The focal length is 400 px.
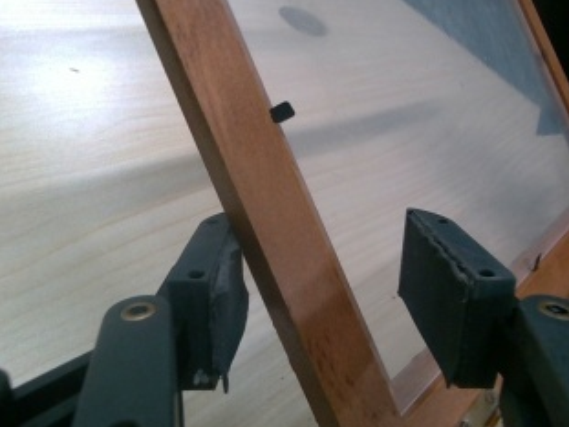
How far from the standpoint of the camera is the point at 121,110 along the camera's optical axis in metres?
0.21

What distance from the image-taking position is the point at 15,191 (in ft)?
0.52

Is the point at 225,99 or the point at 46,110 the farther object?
the point at 46,110

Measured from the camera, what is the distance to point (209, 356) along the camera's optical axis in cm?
7.3

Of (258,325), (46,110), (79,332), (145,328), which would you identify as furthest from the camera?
(46,110)

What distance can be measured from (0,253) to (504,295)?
0.16m

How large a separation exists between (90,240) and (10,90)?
95mm

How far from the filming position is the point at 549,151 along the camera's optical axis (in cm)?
21.6

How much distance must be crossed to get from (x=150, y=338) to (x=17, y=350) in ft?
0.30

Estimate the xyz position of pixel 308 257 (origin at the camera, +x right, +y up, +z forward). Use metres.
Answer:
(0.005, -0.009, 0.085)

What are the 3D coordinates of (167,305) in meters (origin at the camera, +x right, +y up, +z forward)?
(-0.020, -0.016, 0.069)

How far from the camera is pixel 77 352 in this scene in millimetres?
130

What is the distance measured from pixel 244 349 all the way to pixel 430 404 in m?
0.08

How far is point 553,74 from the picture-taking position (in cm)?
23.5

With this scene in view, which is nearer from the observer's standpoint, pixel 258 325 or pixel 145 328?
pixel 145 328

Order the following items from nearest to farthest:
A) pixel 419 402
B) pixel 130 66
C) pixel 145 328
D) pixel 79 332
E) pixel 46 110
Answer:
pixel 145 328 → pixel 419 402 → pixel 79 332 → pixel 46 110 → pixel 130 66

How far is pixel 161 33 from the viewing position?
0.08 m

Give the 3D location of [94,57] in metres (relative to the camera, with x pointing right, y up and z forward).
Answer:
(-0.110, 0.090, 0.228)

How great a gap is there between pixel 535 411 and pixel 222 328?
2.11 inches

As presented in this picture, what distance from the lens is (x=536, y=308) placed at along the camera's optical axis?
0.208 feet

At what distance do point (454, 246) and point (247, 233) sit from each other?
0.134 feet

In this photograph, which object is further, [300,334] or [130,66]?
[130,66]

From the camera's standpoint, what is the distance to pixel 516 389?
6.4 centimetres
